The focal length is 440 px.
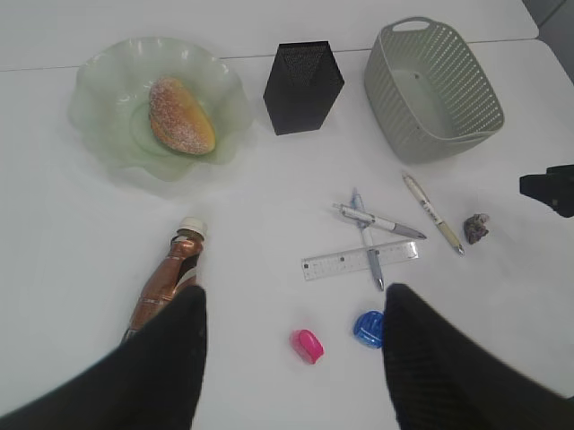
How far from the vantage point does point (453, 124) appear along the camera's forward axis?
73.0 cm

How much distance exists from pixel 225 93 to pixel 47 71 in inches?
9.43

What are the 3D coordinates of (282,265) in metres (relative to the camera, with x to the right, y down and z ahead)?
(-0.008, 0.084, 0.564)

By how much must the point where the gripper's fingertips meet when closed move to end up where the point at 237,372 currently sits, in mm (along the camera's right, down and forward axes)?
(-60, 162, 379)

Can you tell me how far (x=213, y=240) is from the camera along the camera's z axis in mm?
556

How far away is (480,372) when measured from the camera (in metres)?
0.077

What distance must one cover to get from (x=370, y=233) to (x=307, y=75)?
0.245 metres

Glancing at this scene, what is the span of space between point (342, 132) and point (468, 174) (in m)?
0.214

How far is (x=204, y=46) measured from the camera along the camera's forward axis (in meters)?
0.684

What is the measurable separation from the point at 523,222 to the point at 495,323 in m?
0.178

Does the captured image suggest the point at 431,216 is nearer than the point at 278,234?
No

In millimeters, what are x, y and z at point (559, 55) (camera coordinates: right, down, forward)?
(647, -348, 1063)

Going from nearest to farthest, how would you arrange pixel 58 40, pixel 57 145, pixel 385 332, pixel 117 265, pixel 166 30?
1. pixel 385 332
2. pixel 117 265
3. pixel 57 145
4. pixel 58 40
5. pixel 166 30

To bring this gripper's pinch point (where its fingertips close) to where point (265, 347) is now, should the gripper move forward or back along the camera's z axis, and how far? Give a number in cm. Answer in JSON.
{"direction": "forward", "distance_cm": 39.7}

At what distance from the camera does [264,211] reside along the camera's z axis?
1.936 feet

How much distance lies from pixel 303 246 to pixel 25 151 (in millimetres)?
365

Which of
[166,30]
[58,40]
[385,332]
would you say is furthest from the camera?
[166,30]

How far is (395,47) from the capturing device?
71.5 centimetres

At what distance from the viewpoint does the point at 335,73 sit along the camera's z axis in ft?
1.931

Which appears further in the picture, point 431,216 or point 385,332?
point 431,216

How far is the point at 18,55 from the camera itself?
0.599m

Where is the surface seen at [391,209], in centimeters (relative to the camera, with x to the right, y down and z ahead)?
(15.0, 1.3, 64.0)

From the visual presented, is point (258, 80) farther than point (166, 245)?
Yes

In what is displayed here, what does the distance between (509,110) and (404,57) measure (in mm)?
217

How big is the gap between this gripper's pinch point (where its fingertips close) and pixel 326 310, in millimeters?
449

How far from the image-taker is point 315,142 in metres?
0.657

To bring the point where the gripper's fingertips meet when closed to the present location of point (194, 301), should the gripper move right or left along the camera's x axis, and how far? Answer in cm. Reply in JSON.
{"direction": "left", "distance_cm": 2.5}
